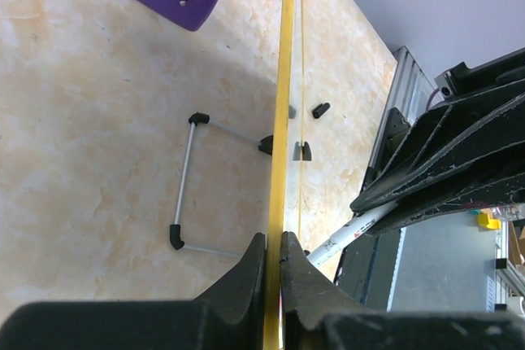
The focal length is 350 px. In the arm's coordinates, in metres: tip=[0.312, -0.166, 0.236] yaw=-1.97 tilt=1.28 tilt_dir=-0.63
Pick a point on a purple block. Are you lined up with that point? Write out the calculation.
Purple block: pixel (188, 15)
Where the gripper would land if it went straight down: (126, 281)
Offset right in the picture ≈ 0.021 m
Offset up in the picture ≈ 0.298 m
Picture right, in the arm's axes = (cos(yaw), sin(yaw)) = (cos(-1.97), sin(-1.97)) = (-0.389, -0.921)
Picture up, in the arm's axes = (-sin(yaw), cos(yaw)) = (0.921, -0.389)
Move = offset right * picture right + offset up * picture up = 0.021 * (-0.389, -0.921) + 0.298 * (0.921, -0.389) = (0.266, -0.135) m
Goal = tip + move = (0.312, -0.166) + (0.266, -0.135) = (0.578, -0.301) m
Distance to move = sqrt(0.266^2 + (-0.135)^2) = 0.298 m
Lined up (within 0.02 m)? 0.298 >= 0.02, so no
